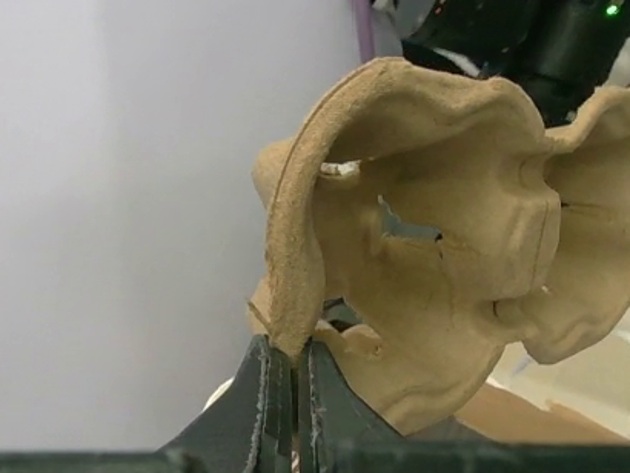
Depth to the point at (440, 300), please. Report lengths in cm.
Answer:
20.0
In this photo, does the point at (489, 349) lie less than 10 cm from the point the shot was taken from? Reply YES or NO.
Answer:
NO
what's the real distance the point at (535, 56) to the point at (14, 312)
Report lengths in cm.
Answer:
56.5
